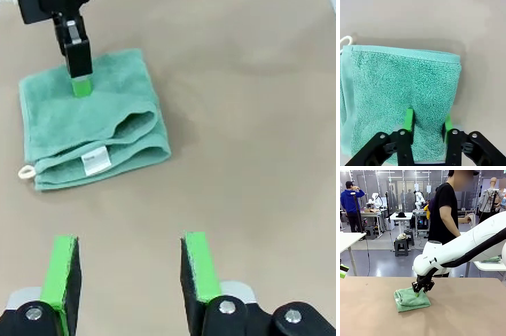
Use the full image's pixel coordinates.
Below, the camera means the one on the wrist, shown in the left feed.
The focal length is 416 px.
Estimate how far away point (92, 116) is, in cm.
49.3
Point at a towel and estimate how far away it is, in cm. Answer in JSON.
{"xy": [99, 110], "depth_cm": 49.4}
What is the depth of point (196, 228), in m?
0.42
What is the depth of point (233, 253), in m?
0.40
